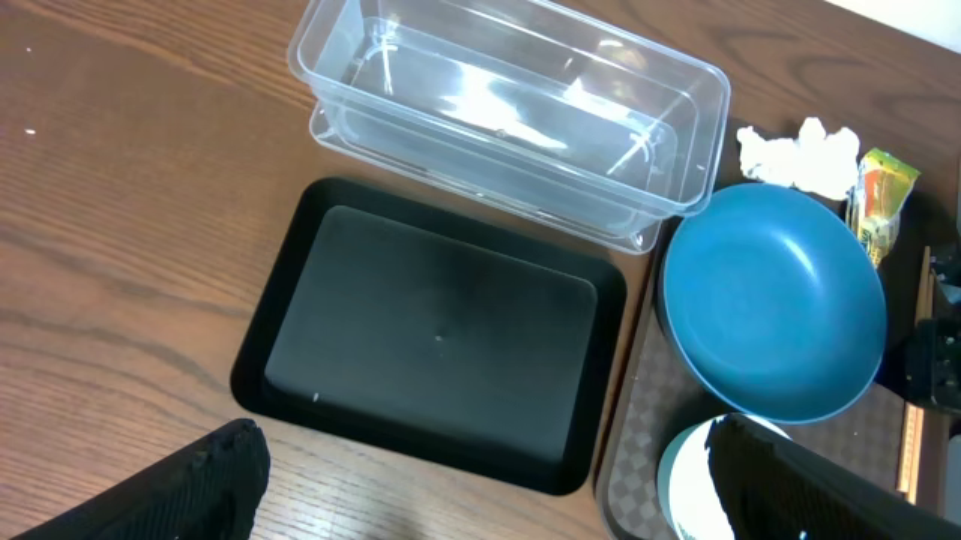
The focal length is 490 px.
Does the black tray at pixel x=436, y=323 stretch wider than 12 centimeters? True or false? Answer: true
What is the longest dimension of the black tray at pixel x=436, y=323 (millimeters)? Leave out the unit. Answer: 281
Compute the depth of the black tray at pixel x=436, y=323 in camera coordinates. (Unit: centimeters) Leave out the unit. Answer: 40.2
